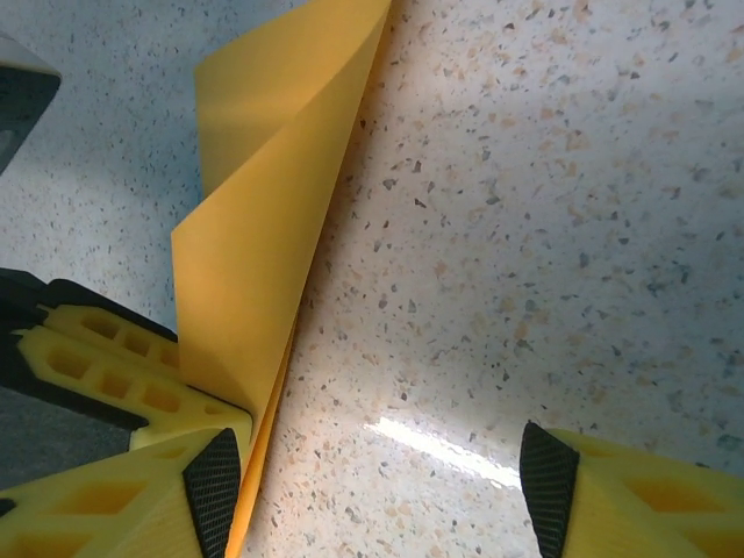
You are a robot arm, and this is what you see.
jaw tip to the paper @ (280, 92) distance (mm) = 116
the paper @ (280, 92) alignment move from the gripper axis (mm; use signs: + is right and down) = (-32, -63)
